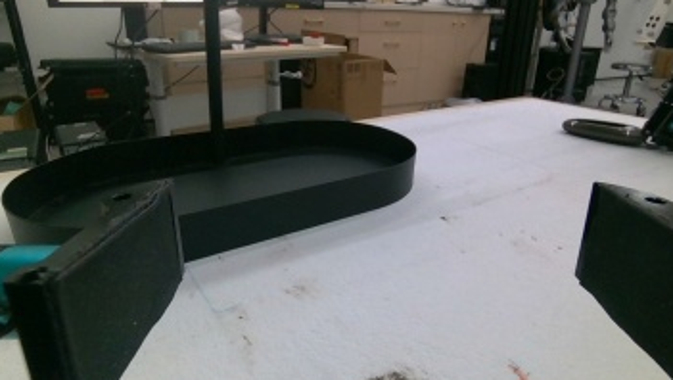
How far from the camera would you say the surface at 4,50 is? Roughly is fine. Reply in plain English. Along the camera's viewing axis, the surface at 4,50 is 90 inches out.
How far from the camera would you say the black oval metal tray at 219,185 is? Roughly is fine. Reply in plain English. Along the camera's viewing axis, the black oval metal tray at 219,185 is 14 inches out.
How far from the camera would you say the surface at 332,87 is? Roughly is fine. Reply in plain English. Along the camera's viewing axis, the surface at 332,87 is 94 inches out.
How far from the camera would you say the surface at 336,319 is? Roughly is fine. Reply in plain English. Along the camera's viewing axis, the surface at 336,319 is 8 inches out.
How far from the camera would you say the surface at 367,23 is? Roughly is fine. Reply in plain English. Along the camera's viewing axis, the surface at 367,23 is 110 inches out.
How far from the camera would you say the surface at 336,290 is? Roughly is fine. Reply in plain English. Along the camera's viewing axis, the surface at 336,290 is 9 inches out.
